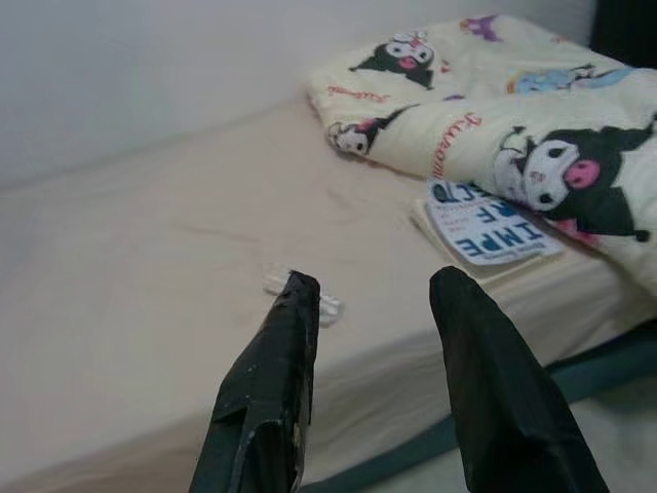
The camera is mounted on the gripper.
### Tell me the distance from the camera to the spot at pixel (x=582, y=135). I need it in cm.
around 58.9 cm

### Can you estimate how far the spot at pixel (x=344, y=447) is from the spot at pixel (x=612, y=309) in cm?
around 45.8 cm

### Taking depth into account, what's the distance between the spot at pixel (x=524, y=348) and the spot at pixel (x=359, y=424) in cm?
around 62.5 cm

